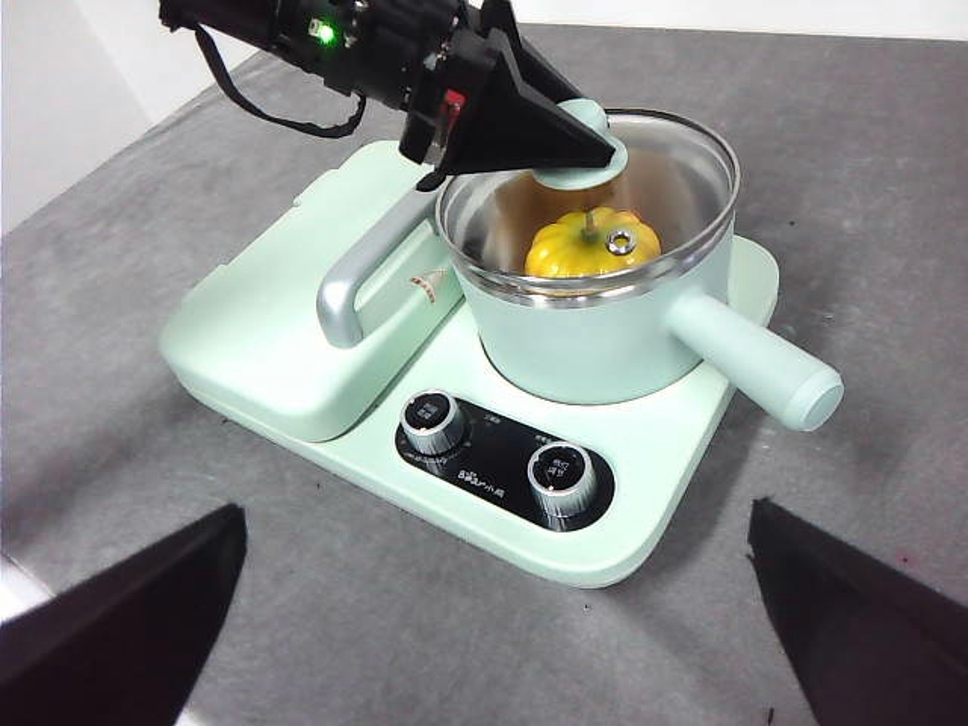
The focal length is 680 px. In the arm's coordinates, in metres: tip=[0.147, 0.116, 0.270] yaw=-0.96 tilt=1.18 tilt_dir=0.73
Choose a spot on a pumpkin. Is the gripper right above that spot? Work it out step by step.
Pumpkin: at (583, 251)
Going straight down, the gripper lands: below the picture
Gap right in the picture ≈ 0.014 m
Gap up in the picture ≈ 0.245 m
Picture right, in the arm's axes = (cos(yaw), sin(yaw)) = (cos(-0.96), sin(-0.96)) = (0.574, -0.819)
Picture up, in the arm's axes = (-sin(yaw), cos(yaw)) = (0.819, 0.574)
Move = gap right × picture right + gap up × picture up = 0.014 × (0.574, -0.819) + 0.245 × (0.819, 0.574) = (0.209, 0.129) m
New position = tip + move = (0.147, 0.116) + (0.209, 0.129) = (0.356, 0.245) m
Distance to move = √(0.209² + 0.129²) = 0.246 m
Lined up (within 0.02 m)? 0.246 ≥ 0.02, so no
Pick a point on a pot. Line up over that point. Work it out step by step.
Pot: at (604, 341)
Going straight down, the gripper lands: below the picture
Gap right in the picture ≈ 0.018 m
Gap up in the picture ≈ 0.184 m
Picture right, in the arm's axes = (cos(yaw), sin(yaw)) = (cos(-0.96), sin(-0.96)) = (0.574, -0.819)
Picture up, in the arm's axes = (-sin(yaw), cos(yaw)) = (0.819, 0.574)
Move = gap right × picture right + gap up × picture up = 0.018 × (0.574, -0.819) + 0.184 × (0.819, 0.574) = (0.161, 0.091) m
New position = tip + move = (0.147, 0.116) + (0.161, 0.091) = (0.308, 0.207) m
Distance to move = √(0.161² + 0.091²) = 0.185 m
Lined up before the move (within 0.02 m)? 0.185 ≥ 0.02, so no
